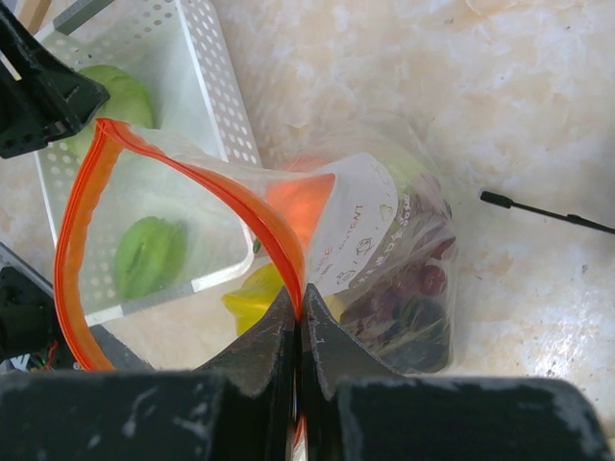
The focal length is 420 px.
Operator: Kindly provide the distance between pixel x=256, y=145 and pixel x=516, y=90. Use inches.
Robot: 9.1 in
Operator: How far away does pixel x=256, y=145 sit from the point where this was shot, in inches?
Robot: 16.0 in
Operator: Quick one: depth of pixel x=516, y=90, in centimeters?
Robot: 32.2 cm
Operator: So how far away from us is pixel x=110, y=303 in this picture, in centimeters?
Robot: 38.6 cm
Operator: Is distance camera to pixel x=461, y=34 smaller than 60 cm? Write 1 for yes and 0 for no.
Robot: 1
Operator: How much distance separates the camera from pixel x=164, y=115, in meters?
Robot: 0.454 m
